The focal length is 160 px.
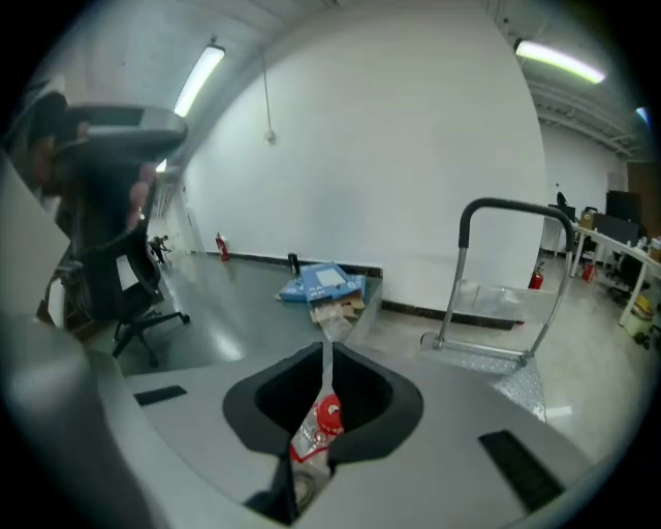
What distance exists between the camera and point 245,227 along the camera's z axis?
5.513 ft

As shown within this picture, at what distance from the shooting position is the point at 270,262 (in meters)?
1.667

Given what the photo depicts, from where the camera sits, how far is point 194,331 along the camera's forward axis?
0.721m

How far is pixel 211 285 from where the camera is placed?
1305mm

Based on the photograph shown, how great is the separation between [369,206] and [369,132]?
455 mm

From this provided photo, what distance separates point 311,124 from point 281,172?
44.4 centimetres

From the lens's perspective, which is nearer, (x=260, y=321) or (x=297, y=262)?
(x=260, y=321)

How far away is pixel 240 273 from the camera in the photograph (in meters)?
1.513

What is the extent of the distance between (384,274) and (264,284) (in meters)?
0.926

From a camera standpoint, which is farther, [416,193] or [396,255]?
[396,255]

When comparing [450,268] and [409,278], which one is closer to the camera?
[450,268]

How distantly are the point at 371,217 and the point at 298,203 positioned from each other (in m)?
0.591

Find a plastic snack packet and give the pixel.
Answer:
[326,416]

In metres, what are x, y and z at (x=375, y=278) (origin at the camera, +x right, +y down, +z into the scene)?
(0.327, 0.085, 1.082)

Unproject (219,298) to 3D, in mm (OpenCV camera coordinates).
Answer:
(-862, 248, 1070)

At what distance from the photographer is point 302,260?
54.72 inches

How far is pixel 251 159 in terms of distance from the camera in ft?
4.143

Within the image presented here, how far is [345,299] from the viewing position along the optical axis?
2.513 feet
